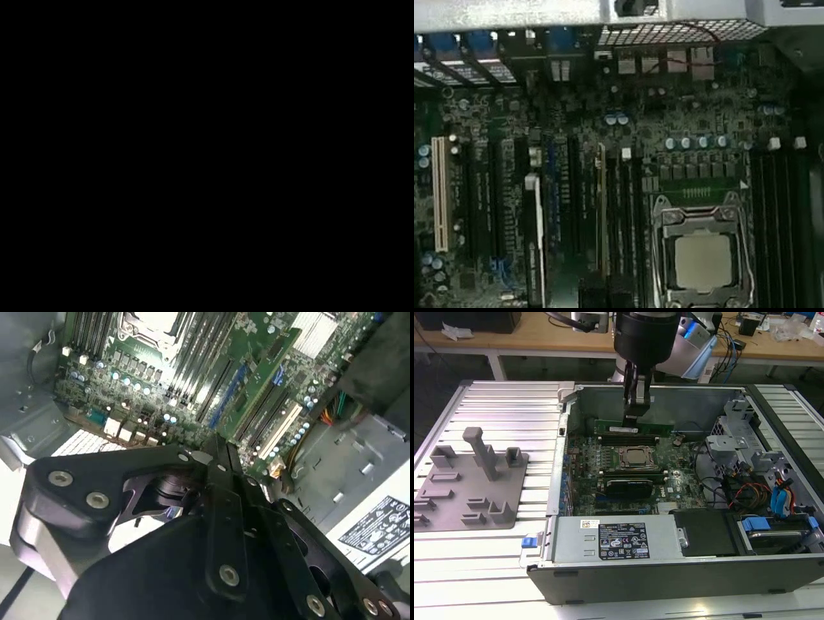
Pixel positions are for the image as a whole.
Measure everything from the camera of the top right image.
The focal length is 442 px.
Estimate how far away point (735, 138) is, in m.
0.350
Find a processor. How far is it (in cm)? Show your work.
Location: (703, 261)
Edges: (703, 230), (703, 291)
Size in pixels = 291 - 230 = 61 px
Real size ~ 4.7 cm
Depth = focal length * real size / size in pixels = 442 * 4.7 / 61 = 34.1 cm
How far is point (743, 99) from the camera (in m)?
0.352
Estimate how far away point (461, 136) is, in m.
0.343
